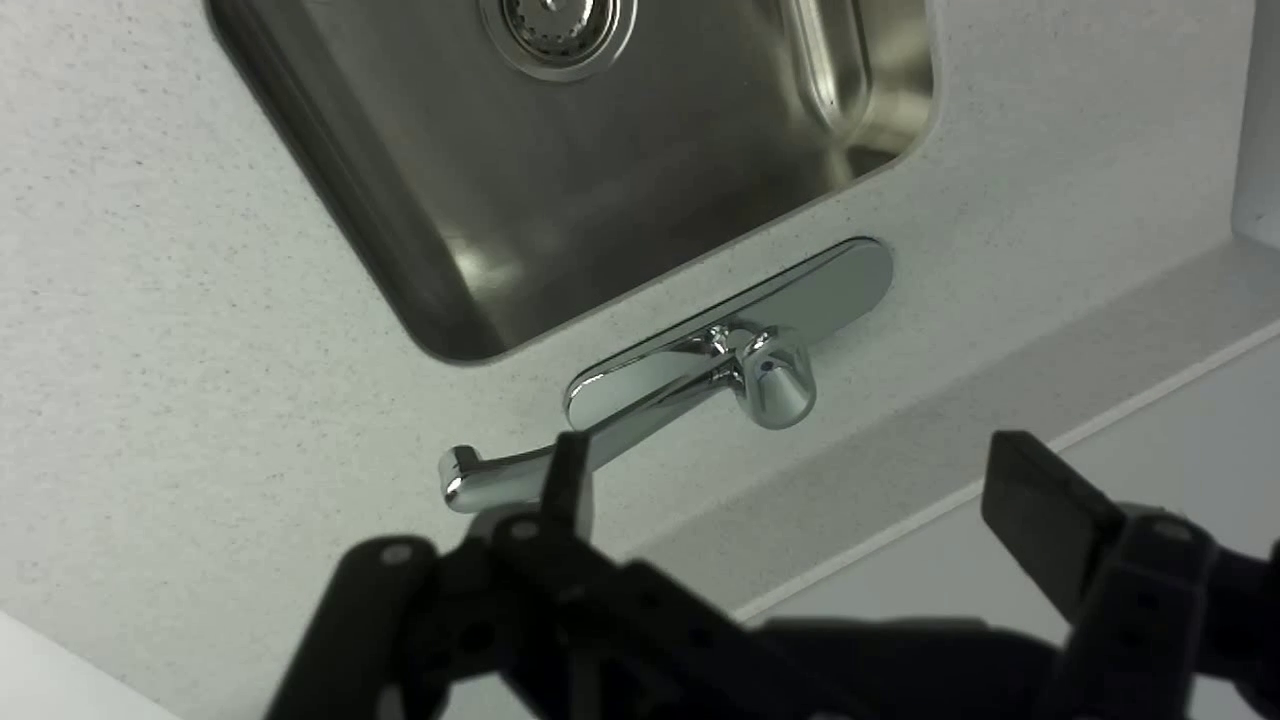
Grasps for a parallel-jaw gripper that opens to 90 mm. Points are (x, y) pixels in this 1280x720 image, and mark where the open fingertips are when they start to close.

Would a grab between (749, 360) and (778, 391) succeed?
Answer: No

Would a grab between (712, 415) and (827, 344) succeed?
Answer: Yes

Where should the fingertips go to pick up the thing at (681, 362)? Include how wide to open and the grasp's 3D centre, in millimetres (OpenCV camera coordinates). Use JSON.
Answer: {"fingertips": [[723, 416], [817, 374]], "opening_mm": 66, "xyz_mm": [80, 21, 460]}

